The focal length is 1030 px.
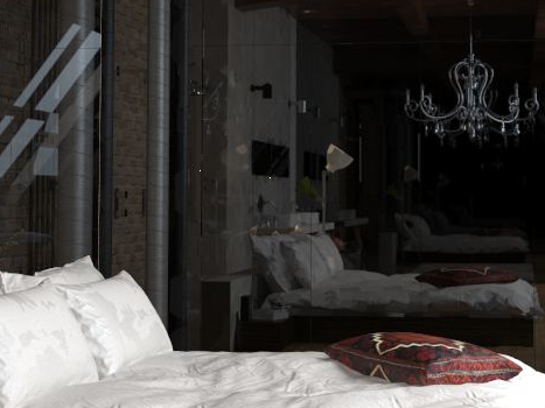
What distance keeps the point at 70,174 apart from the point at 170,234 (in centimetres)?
130

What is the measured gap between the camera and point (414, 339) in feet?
13.0

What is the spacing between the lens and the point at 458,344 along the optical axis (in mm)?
3863

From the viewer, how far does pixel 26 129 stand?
4.78 m

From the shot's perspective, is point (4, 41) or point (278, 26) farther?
point (278, 26)

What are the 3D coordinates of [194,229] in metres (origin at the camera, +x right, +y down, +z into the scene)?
(-0.47, 0.15, 6.40)

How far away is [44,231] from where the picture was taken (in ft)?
16.3

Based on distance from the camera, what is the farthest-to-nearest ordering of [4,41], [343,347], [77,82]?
[77,82], [4,41], [343,347]

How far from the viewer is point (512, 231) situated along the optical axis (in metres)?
5.95

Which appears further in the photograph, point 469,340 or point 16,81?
point 469,340

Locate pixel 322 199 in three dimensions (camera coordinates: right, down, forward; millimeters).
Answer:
(302, -25, 6212)

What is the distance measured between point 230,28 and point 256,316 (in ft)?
5.75

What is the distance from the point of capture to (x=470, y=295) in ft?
19.7

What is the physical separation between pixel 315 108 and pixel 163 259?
1260mm

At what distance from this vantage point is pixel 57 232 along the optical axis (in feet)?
16.7

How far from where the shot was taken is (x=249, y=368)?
4133 mm

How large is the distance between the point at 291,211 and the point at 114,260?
114 centimetres

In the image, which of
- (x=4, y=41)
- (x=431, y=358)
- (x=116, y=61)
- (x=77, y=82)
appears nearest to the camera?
(x=431, y=358)

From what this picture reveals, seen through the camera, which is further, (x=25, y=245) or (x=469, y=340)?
(x=469, y=340)

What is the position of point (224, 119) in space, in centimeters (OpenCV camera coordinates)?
(-29, -52, 635)

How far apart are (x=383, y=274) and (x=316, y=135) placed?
0.92 m

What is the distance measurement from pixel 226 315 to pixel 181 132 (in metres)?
1.15

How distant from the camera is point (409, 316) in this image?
6.10 metres
